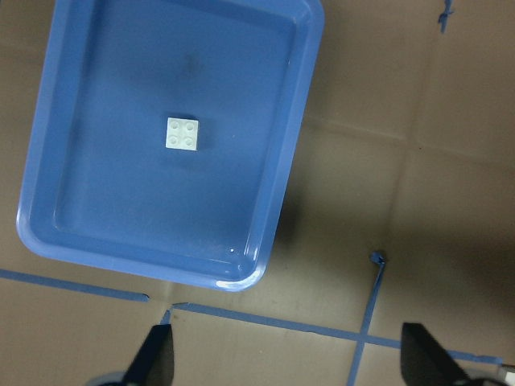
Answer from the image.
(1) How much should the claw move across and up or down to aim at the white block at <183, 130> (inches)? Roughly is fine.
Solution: 4 inches left, 4 inches up
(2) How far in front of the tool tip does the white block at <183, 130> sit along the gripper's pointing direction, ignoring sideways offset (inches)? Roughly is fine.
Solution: 10 inches
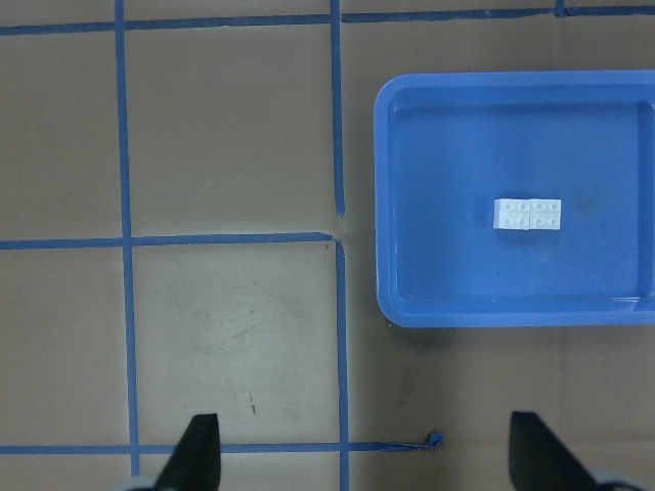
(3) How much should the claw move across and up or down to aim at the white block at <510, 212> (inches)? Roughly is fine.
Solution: 7 inches right, 2 inches up
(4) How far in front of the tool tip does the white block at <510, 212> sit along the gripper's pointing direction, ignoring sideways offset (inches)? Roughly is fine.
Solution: 14 inches
